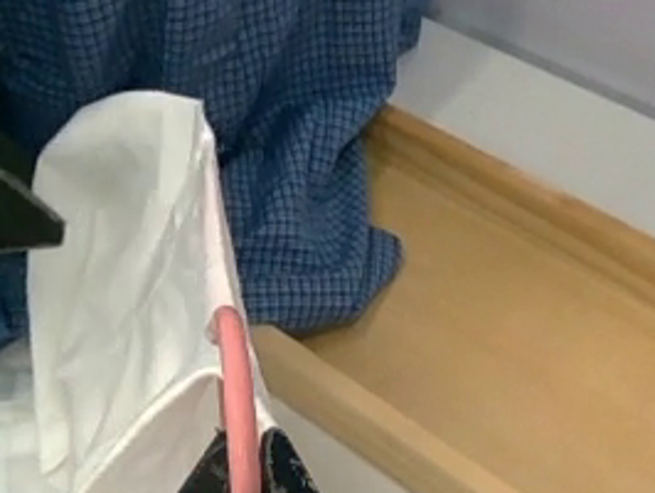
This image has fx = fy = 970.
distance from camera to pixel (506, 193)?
Its depth is about 71.7 cm.
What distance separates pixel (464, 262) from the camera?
70.9 cm from the camera.
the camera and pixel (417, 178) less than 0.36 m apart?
no
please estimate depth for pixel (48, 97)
I'd estimate 61.4 cm.
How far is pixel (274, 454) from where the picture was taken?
It's about 13.6 cm away.
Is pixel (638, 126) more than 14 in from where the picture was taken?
yes
